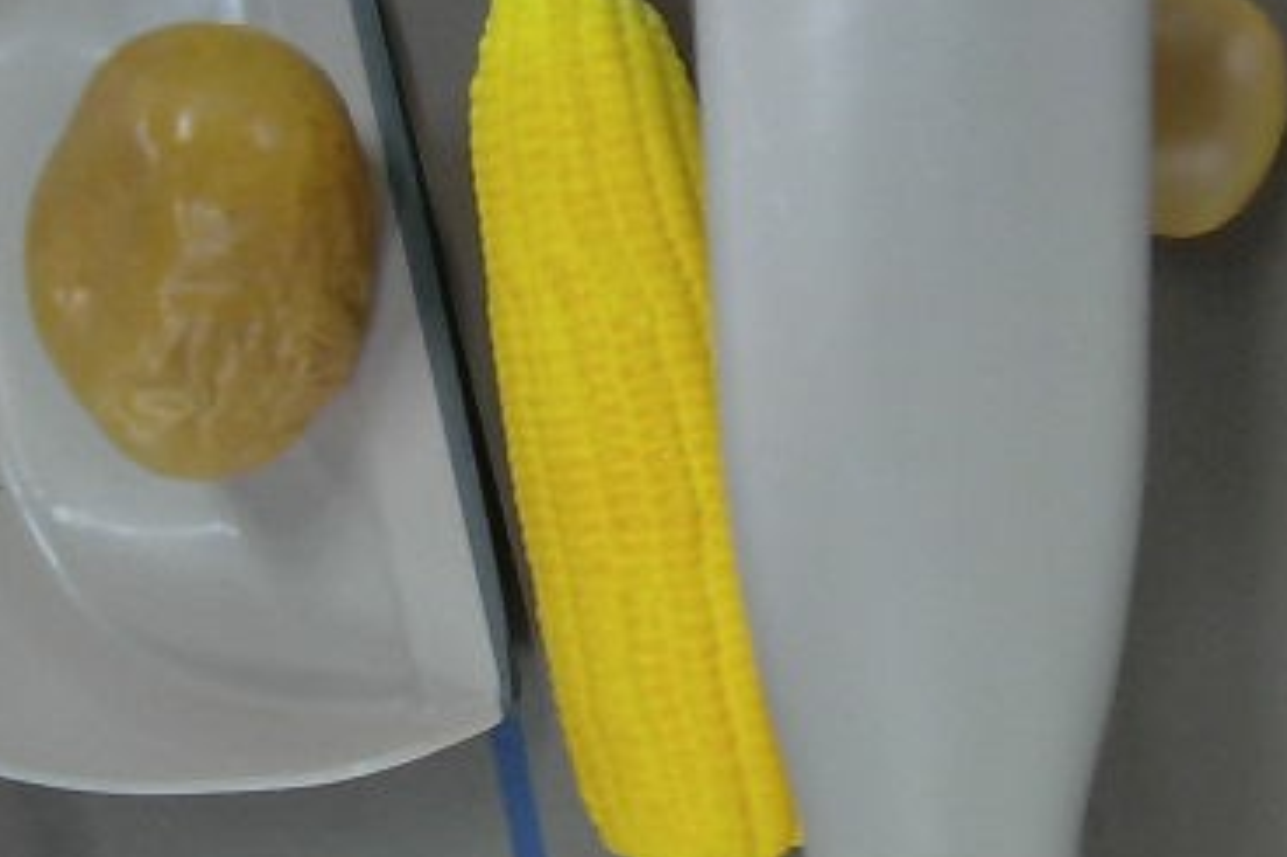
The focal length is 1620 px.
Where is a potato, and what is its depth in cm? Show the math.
Pixel: (197, 246)
Endpoints: (189, 477), (210, 27)
Size in pixels = √((210 − 189)² + (477 − 27)²) = 450 px
Real size ≈ 8.9 cm
Distance from the camera = focal length × real size ÷ size in pixels = 1620 × 8.9 ÷ 450 = 32.0 cm
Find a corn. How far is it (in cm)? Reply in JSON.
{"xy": [585, 120], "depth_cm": 26.0}
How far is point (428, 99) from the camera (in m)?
0.333
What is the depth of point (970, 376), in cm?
10.6
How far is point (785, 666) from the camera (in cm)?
11.4
